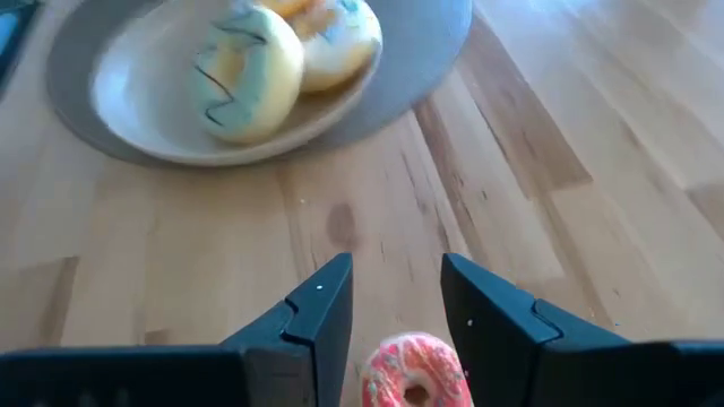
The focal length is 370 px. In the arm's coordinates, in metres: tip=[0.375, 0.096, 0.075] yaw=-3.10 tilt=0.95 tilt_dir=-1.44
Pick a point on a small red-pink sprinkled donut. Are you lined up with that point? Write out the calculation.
Small red-pink sprinkled donut: pixel (413, 370)
Spot straight below the gripper: (410, 330)
Error right in the picture ≈ 0.000 m
Error up in the picture ≈ -0.017 m
Picture right, in the arm's axes = (cos(yaw), sin(yaw)) = (cos(-3.10), sin(-3.10)) = (-0.999, -0.042)
Picture up, in the arm's axes = (-sin(yaw), cos(yaw)) = (0.042, -0.999)
Move = error right × picture right + error up × picture up = 0.000 × (-0.999, -0.042) + (-0.017) × (0.042, -0.999) = (-0.001, 0.017) m
Target = tip + move = (0.375, 0.096) + (-0.001, 0.017) = (0.374, 0.113) m
Length of the move = √((-0.001)² + 0.017²) = 0.017 m
Lined up (within 0.02 m)? 0.017 < 0.02, so yes
